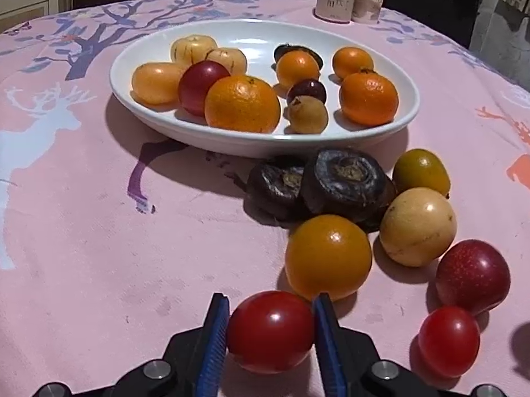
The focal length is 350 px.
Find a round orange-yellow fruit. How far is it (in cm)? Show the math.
Pixel: (327, 256)
Edge pixels: (285, 255), (372, 260)
Size in the image = √((372 − 285)² + (260 − 255)²) = 87 px
Actual size ≈ 3.7 cm
Distance from the camera = focal length × actual size ÷ size in the image = 350 × 3.7 ÷ 87 = 14.9 cm
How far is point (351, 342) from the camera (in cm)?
9.1
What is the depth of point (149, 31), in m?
0.415
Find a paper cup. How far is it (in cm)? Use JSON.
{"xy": [369, 1], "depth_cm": 52.5}
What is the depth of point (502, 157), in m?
0.265
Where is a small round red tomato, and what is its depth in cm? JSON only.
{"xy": [270, 331], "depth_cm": 10.5}
